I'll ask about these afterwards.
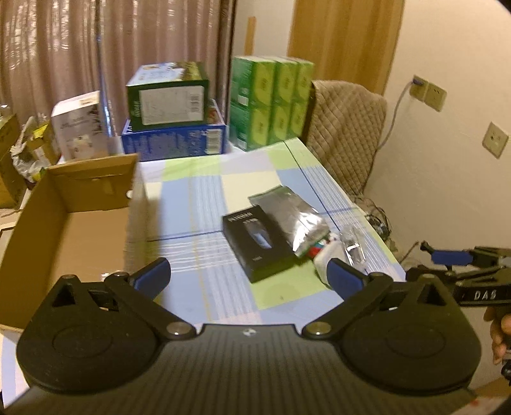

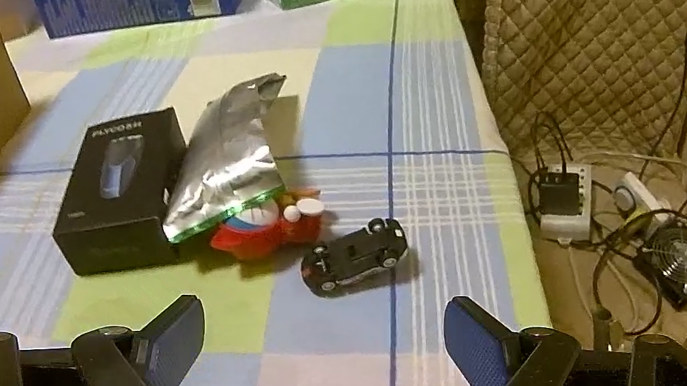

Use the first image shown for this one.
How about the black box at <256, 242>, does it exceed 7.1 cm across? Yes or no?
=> yes
